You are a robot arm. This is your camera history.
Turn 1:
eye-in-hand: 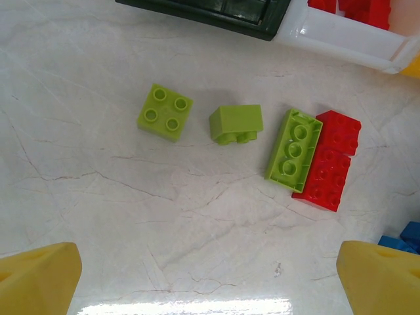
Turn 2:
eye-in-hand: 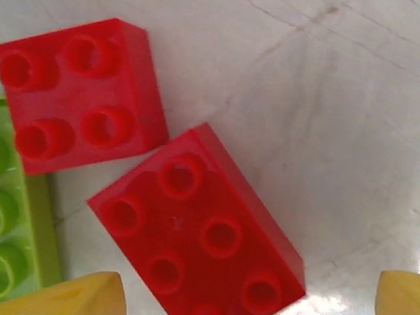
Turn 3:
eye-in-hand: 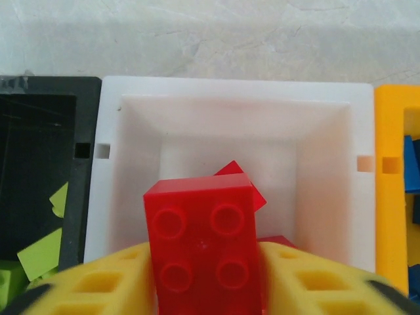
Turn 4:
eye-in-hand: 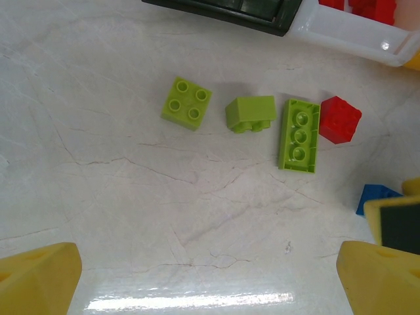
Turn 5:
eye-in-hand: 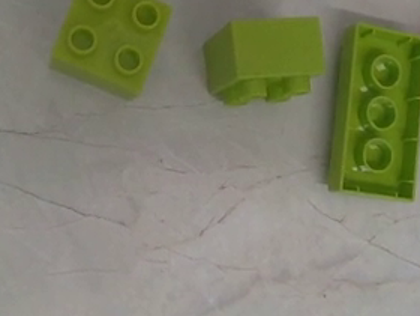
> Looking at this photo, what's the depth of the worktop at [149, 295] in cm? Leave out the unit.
20.9
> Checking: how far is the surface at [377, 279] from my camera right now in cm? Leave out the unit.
23.5
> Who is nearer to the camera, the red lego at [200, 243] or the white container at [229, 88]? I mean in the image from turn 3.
red lego
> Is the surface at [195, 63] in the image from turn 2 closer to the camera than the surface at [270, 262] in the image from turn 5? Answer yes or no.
yes
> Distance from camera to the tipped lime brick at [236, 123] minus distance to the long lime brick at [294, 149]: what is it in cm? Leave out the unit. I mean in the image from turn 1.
-3.4
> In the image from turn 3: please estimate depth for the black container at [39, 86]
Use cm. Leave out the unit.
11.8
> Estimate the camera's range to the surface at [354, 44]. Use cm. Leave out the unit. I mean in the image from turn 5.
22.3
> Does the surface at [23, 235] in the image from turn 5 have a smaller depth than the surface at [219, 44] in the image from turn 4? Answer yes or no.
yes
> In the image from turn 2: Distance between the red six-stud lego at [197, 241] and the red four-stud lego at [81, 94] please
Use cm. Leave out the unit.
4.3
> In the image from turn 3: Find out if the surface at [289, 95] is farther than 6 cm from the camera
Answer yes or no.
yes
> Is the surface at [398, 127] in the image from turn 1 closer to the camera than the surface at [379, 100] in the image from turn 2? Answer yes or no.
no
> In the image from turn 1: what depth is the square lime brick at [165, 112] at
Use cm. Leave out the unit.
18.4
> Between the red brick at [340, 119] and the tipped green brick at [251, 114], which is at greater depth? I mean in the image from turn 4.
red brick
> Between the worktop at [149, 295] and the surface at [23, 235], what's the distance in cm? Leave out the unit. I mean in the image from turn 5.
4.9
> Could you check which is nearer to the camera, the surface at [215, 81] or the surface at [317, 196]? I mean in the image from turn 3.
surface at [215, 81]
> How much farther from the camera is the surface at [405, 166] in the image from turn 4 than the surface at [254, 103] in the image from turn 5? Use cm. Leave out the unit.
4.2
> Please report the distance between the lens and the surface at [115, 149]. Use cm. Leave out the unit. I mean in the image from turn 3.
11.4
